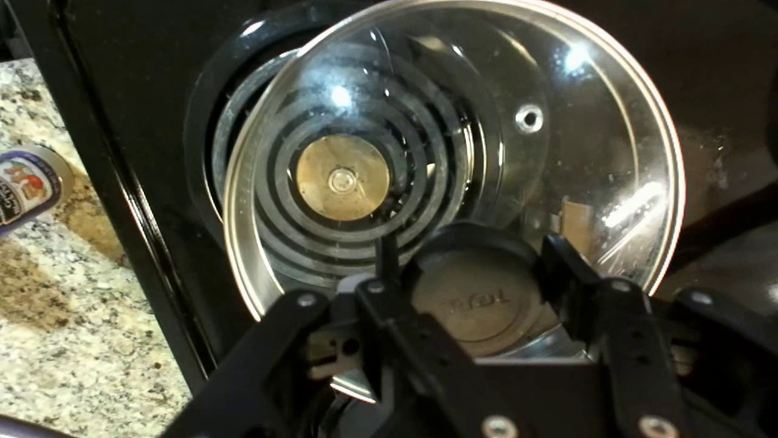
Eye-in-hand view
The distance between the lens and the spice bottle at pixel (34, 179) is 0.29m.
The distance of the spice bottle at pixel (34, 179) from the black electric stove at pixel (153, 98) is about 0.11m.
